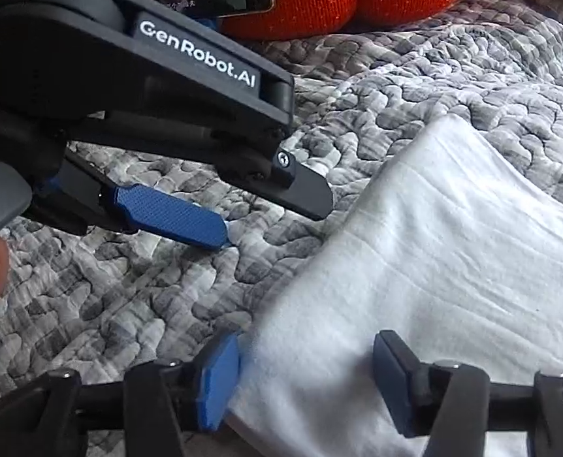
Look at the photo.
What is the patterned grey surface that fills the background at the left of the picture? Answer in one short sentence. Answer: It is a grey-and-white quilted bed cover.
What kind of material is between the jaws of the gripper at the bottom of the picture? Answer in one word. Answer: Fabric
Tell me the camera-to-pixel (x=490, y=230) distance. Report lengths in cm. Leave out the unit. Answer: 19
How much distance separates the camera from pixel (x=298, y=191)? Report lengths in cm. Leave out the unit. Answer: 17
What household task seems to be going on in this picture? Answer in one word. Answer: Folding
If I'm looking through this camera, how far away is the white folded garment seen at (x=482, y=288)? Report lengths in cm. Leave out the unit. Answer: 17
